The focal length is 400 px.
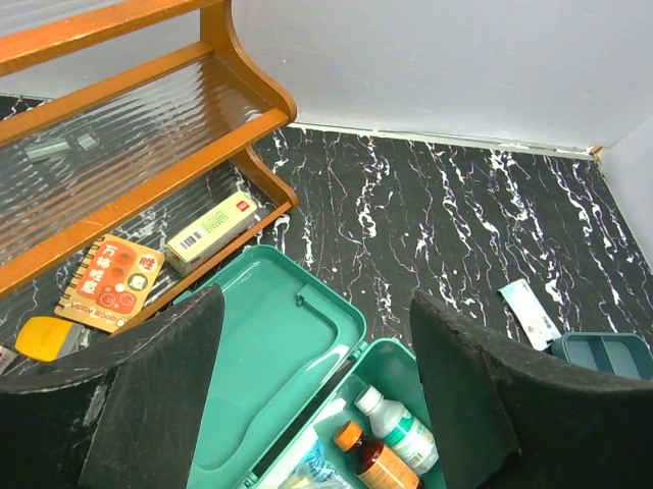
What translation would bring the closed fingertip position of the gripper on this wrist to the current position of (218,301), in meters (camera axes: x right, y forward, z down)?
(-0.034, -0.005, 0.000)

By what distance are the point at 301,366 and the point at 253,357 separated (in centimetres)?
4.7

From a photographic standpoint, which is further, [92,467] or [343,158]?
[343,158]

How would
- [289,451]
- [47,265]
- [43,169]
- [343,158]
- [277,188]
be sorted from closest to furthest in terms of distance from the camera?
[47,265] < [43,169] < [289,451] < [277,188] < [343,158]

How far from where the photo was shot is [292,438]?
0.330 m

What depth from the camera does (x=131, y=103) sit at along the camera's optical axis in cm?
40.4

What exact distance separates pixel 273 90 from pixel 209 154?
108 millimetres

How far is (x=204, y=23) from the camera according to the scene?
0.439 m

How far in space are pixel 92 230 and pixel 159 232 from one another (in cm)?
18.1

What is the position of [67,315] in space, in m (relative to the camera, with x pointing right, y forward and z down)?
(-0.266, 0.418, 0.072)

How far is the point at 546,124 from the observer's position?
0.770 metres

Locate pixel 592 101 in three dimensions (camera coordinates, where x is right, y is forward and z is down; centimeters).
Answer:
(50.6, 73.1, -27.1)

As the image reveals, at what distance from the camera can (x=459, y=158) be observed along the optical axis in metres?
0.718

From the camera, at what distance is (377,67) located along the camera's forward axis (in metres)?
0.612

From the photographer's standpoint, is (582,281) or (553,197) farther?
(553,197)

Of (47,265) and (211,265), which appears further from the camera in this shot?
(211,265)

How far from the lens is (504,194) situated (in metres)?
0.704

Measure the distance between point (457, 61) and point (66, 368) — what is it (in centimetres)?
68.3

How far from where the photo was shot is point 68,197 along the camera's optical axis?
34.0cm

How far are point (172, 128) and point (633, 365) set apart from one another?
2.355 feet

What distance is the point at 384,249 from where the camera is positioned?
583 mm

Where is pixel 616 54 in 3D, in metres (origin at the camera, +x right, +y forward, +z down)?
(0.485, 0.644, -0.315)

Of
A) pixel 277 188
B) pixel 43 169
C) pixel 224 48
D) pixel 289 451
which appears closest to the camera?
pixel 43 169

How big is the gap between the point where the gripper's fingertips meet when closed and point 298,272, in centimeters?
28.2

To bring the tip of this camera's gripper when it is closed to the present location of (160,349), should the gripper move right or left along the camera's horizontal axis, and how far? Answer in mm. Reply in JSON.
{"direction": "left", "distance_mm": 35}

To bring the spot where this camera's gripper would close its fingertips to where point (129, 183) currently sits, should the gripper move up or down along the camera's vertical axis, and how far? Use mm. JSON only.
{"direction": "up", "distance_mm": 77}

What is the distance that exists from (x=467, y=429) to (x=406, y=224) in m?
0.539
